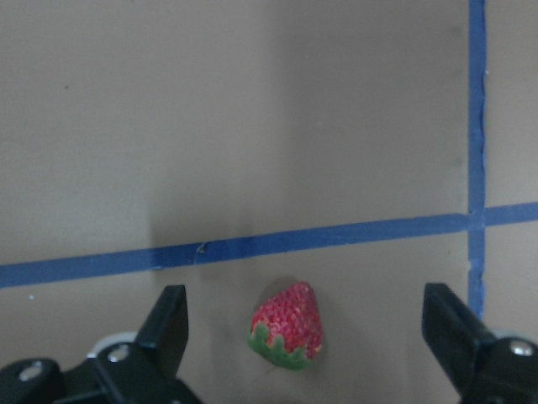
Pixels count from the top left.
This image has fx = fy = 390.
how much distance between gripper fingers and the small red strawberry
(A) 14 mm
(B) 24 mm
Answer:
(A) 14 mm
